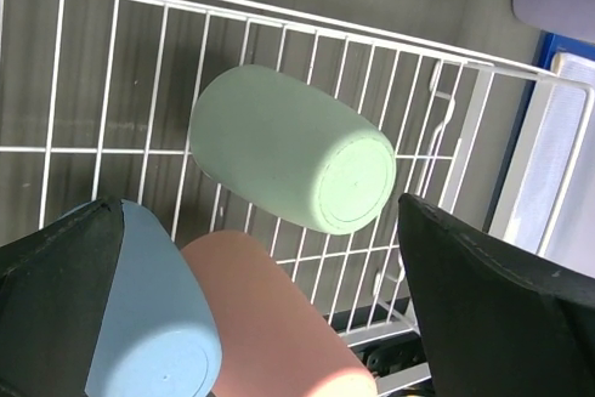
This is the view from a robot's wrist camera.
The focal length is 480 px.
If someone behind the camera can't find the light blue cup seen at (158, 351), should I say check to the right or left of the sage green cup seen at (288, 147)?
[A] right
[B] left
B
Would the light blue cup seen at (158, 351) be left of centre in a horizontally flipped copy of this image?
[A] yes
[B] no
B
